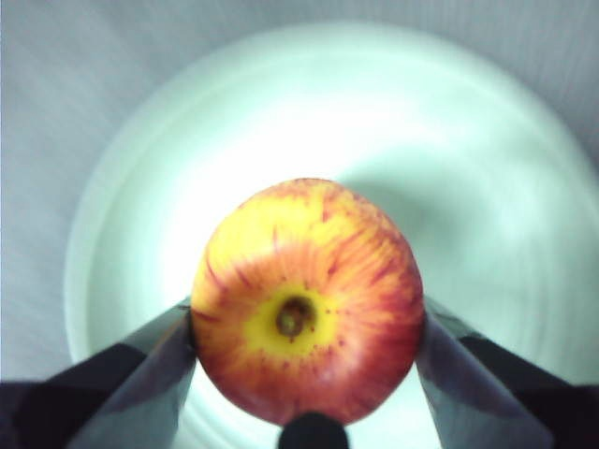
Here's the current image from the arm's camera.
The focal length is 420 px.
apple (x, y): 308,299
the spot at pixel 8,248 observed depth: 208 mm
camera depth of the spot at pixel 336,392: 104 mm
